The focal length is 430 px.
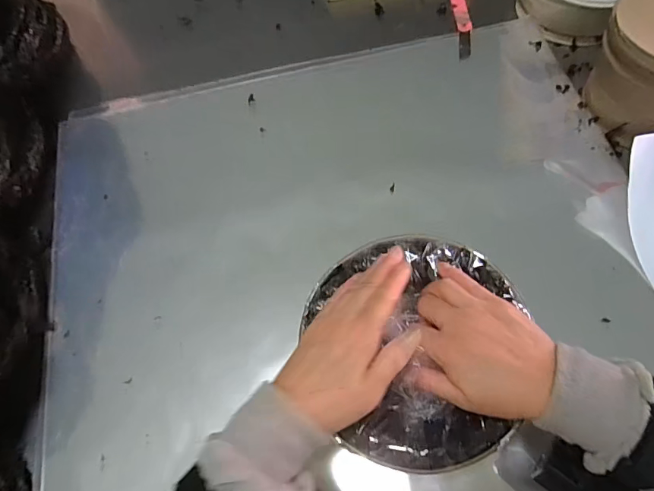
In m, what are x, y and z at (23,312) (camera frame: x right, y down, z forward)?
(-0.300, 0.068, 0.453)

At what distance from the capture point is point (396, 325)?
0.927ft

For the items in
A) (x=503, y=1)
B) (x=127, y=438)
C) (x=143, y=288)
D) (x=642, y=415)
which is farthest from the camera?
(x=503, y=1)

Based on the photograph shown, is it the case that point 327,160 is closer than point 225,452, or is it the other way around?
point 225,452

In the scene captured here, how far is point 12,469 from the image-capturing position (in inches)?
15.65

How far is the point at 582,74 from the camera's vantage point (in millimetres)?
541

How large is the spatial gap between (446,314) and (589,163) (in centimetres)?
31.9

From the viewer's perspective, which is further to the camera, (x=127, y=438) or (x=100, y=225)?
(x=100, y=225)

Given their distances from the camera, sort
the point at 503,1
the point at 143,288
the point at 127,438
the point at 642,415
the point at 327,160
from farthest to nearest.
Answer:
the point at 503,1 > the point at 327,160 > the point at 143,288 > the point at 127,438 > the point at 642,415

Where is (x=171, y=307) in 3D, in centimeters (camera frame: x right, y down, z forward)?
(-16.1, 6.6, 46.2)

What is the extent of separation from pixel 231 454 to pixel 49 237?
1.301ft

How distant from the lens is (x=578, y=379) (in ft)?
0.822

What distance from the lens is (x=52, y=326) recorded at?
0.467m

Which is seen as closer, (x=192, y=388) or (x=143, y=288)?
(x=192, y=388)

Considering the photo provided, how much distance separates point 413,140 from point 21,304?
456 mm

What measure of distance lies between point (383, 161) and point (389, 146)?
21 millimetres

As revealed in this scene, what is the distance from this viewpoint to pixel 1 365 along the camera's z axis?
410mm

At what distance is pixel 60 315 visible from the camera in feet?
1.610

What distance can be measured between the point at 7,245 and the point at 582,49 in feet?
2.447

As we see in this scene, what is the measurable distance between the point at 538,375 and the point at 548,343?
0.033 metres

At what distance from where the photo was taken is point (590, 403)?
0.798 ft

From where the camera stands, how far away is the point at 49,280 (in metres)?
0.493

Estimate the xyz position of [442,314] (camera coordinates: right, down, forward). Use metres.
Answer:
(0.088, 0.052, 0.311)
